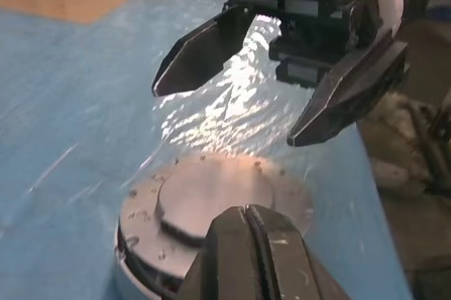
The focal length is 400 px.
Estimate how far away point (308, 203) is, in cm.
18.3
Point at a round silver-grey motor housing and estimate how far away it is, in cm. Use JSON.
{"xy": [170, 211], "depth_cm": 17.5}
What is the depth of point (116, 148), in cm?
30.1
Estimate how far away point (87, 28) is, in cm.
52.3
